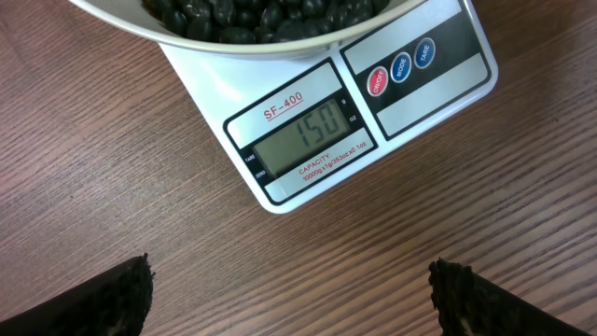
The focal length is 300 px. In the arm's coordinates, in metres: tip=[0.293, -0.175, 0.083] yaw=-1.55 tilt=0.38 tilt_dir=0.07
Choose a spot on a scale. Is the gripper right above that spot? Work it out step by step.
Scale: pixel (310, 116)
Spot straight below the gripper: (301, 211)
Offset right in the picture ≈ 0.005 m
Offset up in the picture ≈ 0.057 m
Picture right, in the arm's axes = (cos(yaw), sin(yaw)) = (cos(-1.55), sin(-1.55)) = (0.021, -1.000)
Picture up, in the arm's axes = (-sin(yaw), cos(yaw)) = (1.000, 0.021)
Move = offset right × picture right + offset up × picture up = 0.005 × (0.021, -1.000) + 0.057 × (1.000, 0.021) = (0.057, -0.004) m
Goal = tip + move = (0.293, -0.175) + (0.057, -0.004) = (0.350, -0.179) m
Length of the move = √(0.057² + (-0.004)²) = 0.057 m
Lined up (within 0.02 m)? 0.057 ≥ 0.02, so no
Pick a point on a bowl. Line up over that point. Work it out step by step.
Bowl: pixel (144, 26)
Spot straight below the gripper: (301, 211)
Offset right in the picture ≈ -0.041 m
Offset up in the picture ≈ 0.072 m
Picture right, in the arm's axes = (cos(yaw), sin(yaw)) = (cos(-1.55), sin(-1.55)) = (0.021, -1.000)
Picture up, in the arm's axes = (-sin(yaw), cos(yaw)) = (1.000, 0.021)
Move = offset right × picture right + offset up × picture up = -0.041 × (0.021, -1.000) + 0.072 × (1.000, 0.021) = (0.071, 0.043) m
Goal = tip + move = (0.293, -0.175) + (0.071, 0.043) = (0.364, -0.132) m
Length of the move = √(0.071² + 0.043²) = 0.083 m
Lined up before the move (within 0.02 m)? 0.083 ≥ 0.02, so no
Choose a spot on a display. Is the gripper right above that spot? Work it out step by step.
Display: pixel (295, 143)
Spot straight below the gripper: (301, 211)
Offset right in the picture ≈ -0.003 m
Offset up in the picture ≈ 0.042 m
Picture right, in the arm's axes = (cos(yaw), sin(yaw)) = (cos(-1.55), sin(-1.55)) = (0.021, -1.000)
Picture up, in the arm's axes = (-sin(yaw), cos(yaw)) = (1.000, 0.021)
Move = offset right × picture right + offset up × picture up = -0.003 × (0.021, -1.000) + 0.042 × (1.000, 0.021) = (0.042, 0.004) m
Goal = tip + move = (0.293, -0.175) + (0.042, 0.004) = (0.335, -0.171) m
Length of the move = √(0.042² + 0.004²) = 0.042 m
Lined up (within 0.02 m)? 0.042 ≥ 0.02, so no
